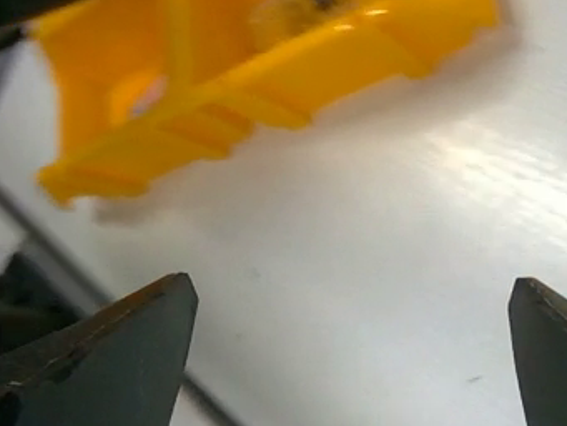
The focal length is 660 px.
the point at (521, 220) distance from lens	323 mm
estimated depth of the point at (20, 300)	573 mm
farther of the point at (216, 302) and the point at (453, 54)	The point at (216, 302)
range to the point at (335, 168)	404 mm
the point at (216, 302) ↔ the point at (335, 168) distance	122 mm
the point at (220, 341) depth value	438 mm
sensor-to-point at (223, 233) distance	454 mm
